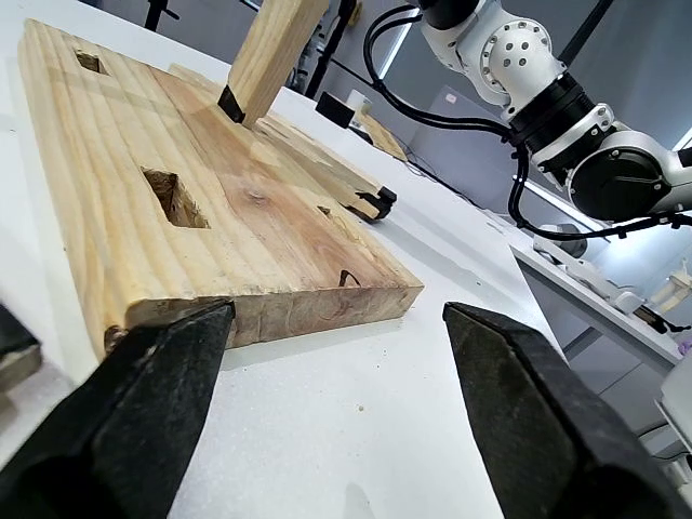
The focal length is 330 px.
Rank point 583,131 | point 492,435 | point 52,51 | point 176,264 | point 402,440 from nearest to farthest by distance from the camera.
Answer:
point 492,435
point 176,264
point 402,440
point 52,51
point 583,131

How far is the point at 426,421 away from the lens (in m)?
0.147

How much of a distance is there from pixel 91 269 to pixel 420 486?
0.435 ft

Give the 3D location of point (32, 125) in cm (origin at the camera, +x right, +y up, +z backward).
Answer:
(-15.6, 7.9, -16.1)

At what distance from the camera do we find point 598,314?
2.568 ft

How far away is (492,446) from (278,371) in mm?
78

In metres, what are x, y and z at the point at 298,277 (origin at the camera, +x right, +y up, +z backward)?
(-0.019, 0.002, -0.131)

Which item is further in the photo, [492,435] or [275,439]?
[275,439]

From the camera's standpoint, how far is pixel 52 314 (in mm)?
98

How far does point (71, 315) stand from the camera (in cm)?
10.3

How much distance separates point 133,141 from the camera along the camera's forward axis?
0.505 ft

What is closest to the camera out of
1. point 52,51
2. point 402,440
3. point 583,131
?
point 402,440

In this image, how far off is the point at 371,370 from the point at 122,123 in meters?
0.171

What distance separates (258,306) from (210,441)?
4.3 centimetres

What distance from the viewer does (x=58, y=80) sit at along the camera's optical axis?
16.4cm

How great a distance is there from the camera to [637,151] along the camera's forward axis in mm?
270

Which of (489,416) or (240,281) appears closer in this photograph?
(489,416)

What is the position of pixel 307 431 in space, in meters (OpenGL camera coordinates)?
(-0.013, -0.051, -0.112)

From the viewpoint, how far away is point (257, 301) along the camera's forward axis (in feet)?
0.369

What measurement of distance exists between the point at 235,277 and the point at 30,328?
5.7 cm

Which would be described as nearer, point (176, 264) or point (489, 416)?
point (489, 416)

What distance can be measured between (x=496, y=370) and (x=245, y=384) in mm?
81

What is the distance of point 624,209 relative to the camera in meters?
0.294
